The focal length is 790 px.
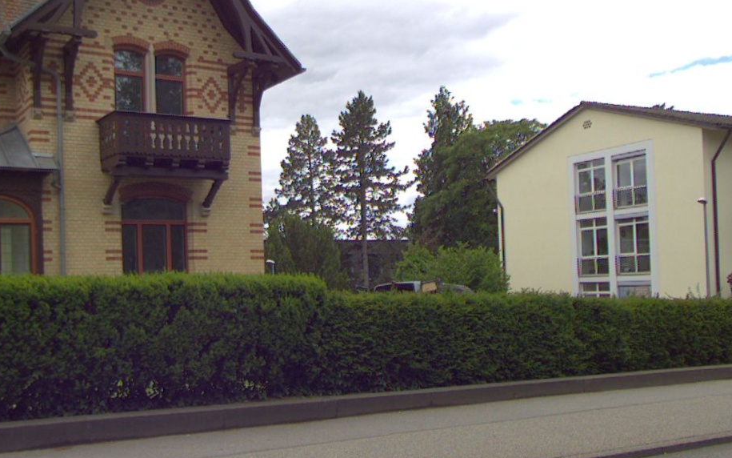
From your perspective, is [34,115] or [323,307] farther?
[34,115]

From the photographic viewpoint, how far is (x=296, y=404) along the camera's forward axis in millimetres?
9214

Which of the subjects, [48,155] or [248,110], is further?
[248,110]

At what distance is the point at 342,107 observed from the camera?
7077 cm

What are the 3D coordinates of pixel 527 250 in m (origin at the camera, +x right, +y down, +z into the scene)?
(8.40, 1.13, 43.59)

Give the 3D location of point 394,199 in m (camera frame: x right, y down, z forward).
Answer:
(2.24, -2.43, 70.95)

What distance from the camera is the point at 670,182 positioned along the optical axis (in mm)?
36698

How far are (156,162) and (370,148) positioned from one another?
2053 inches

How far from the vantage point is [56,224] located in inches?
642

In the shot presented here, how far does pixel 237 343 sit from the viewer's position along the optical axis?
926 centimetres

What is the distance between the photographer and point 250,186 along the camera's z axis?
1966 cm

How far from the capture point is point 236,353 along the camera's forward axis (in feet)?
30.4

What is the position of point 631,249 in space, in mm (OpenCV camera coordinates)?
(12051, 972, 38554)

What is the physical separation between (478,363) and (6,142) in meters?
10.8

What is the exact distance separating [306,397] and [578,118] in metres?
34.2

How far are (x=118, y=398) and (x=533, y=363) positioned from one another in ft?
22.1

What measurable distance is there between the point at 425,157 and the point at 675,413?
232ft

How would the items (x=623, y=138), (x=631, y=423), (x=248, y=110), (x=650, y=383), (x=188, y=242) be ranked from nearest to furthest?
(x=631, y=423)
(x=650, y=383)
(x=188, y=242)
(x=248, y=110)
(x=623, y=138)

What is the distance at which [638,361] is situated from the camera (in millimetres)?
13450

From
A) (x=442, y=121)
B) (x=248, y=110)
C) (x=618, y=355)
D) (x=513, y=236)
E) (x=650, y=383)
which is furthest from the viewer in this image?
(x=442, y=121)

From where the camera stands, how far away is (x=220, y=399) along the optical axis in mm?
8592

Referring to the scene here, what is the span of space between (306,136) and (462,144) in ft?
47.9

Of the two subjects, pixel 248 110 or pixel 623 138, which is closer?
pixel 248 110
